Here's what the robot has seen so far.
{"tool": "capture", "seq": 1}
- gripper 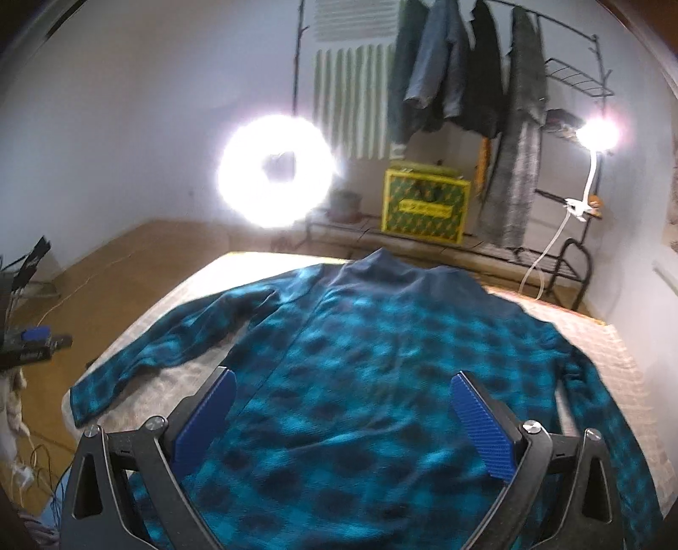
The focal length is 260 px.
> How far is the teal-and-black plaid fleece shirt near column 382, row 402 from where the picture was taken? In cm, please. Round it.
30 cm.
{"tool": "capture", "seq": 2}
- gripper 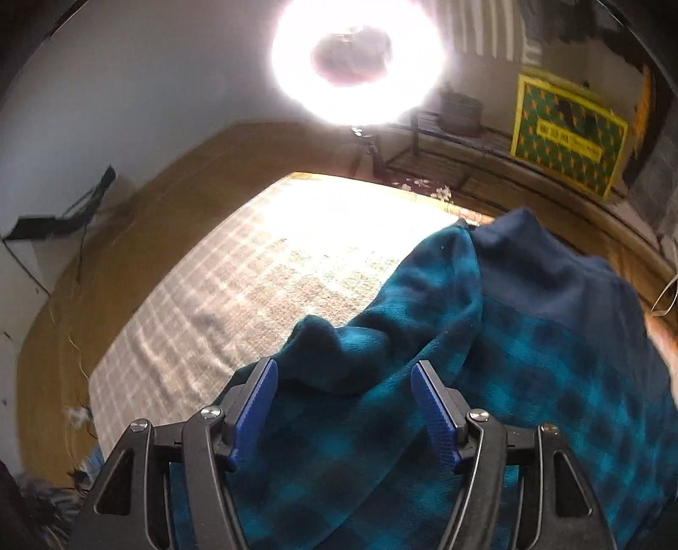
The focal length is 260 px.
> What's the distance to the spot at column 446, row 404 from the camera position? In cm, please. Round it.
8 cm.
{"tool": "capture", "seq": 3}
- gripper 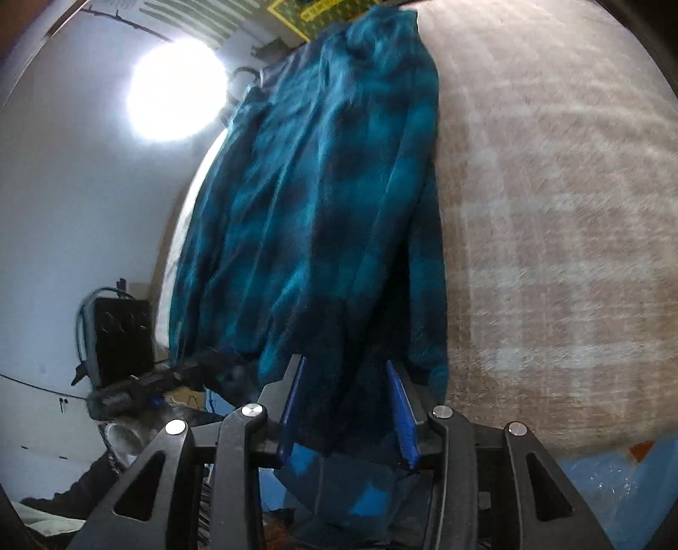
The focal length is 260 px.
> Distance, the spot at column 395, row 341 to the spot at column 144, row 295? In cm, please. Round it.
298 cm.
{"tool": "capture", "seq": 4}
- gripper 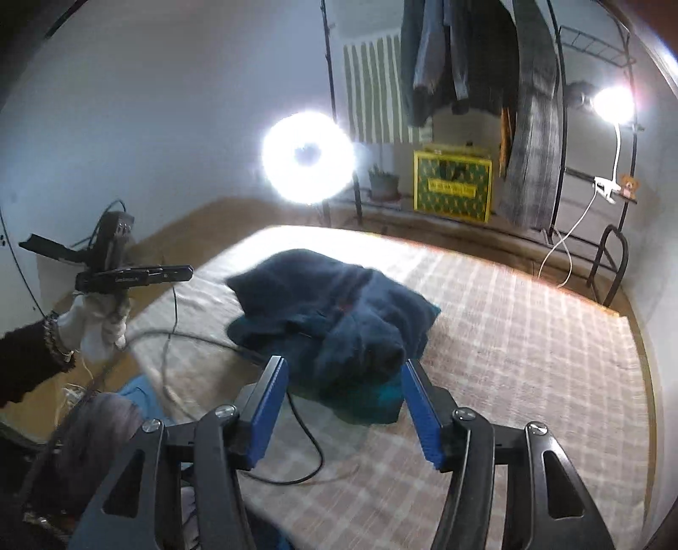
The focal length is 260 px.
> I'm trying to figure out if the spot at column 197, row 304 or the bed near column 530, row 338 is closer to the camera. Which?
The bed near column 530, row 338.
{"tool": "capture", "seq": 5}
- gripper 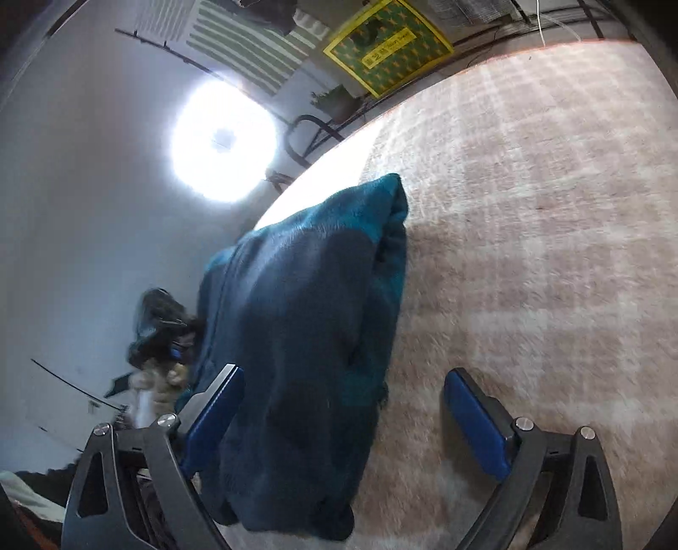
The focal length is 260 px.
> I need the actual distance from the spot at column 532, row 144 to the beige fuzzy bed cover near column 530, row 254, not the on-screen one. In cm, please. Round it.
10 cm.
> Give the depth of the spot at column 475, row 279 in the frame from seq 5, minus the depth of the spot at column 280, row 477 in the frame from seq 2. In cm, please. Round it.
-3 cm.
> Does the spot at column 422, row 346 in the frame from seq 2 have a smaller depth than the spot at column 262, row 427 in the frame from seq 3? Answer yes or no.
No.
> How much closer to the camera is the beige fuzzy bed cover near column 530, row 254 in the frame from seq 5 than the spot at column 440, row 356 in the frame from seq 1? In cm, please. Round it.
24 cm.
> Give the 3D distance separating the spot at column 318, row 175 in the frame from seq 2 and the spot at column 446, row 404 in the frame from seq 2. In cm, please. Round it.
51 cm.
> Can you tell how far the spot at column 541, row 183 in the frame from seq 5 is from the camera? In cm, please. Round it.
12 cm.
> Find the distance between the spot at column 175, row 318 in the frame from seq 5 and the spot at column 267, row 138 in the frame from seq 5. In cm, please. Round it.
57 cm.
